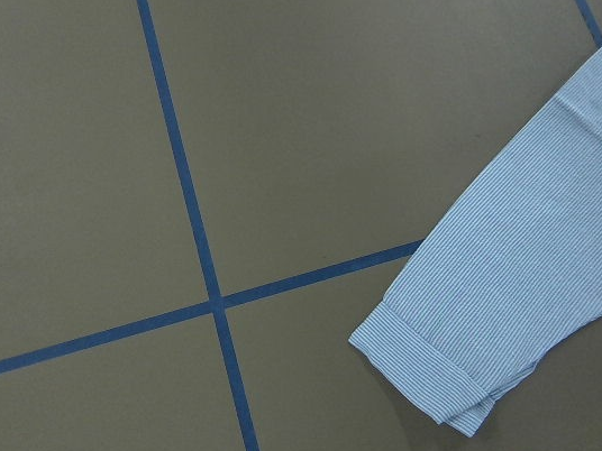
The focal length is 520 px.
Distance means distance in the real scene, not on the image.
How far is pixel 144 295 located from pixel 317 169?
0.181 m

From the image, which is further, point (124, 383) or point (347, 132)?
point (347, 132)

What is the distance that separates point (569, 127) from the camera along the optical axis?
0.463m

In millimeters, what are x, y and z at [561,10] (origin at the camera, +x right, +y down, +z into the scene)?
(246, -204, 490)

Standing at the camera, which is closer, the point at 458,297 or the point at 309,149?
the point at 458,297

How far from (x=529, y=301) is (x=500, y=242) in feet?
0.172

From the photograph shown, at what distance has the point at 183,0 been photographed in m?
0.493

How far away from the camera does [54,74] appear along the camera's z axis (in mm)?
477

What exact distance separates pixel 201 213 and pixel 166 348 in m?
0.114

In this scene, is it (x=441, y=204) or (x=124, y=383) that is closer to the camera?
(x=124, y=383)

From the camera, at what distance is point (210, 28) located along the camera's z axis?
0.486 m

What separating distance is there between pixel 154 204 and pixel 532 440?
1.181ft

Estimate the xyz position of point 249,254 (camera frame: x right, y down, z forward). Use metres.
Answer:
(-0.043, 0.024, 0.440)

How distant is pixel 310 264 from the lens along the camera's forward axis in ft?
1.438

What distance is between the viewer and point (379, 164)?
1.500ft

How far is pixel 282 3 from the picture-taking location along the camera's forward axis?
1.613 feet

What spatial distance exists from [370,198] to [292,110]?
0.106 m

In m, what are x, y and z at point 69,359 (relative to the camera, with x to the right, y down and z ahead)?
(-0.187, 0.108, 0.422)

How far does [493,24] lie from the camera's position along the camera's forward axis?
48.7 centimetres

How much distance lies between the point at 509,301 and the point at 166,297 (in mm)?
281

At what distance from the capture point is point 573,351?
1.387 ft
